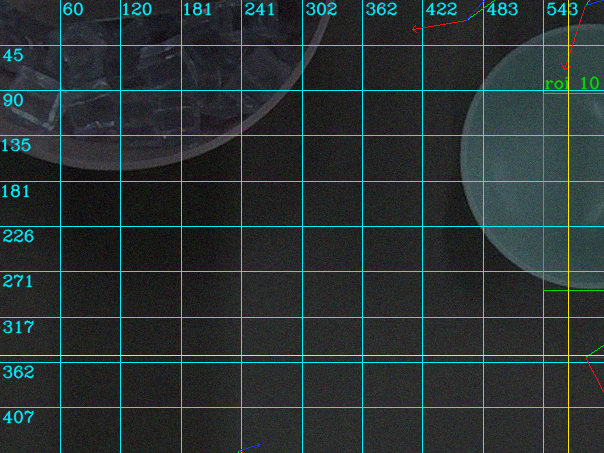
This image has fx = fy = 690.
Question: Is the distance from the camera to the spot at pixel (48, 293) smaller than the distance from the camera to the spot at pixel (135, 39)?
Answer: No.

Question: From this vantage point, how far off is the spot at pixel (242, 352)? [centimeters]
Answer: 40.3 centimetres.

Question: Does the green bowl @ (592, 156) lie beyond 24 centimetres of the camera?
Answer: Yes.

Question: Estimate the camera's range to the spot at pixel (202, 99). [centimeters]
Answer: 34.6 centimetres.

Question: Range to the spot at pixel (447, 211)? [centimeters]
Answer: 40.1 centimetres.

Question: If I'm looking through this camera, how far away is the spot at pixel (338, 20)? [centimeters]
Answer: 40.4 centimetres.

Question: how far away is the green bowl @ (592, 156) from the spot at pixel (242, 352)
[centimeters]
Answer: 23.2 centimetres.

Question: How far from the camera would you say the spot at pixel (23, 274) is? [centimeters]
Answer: 40.5 centimetres.

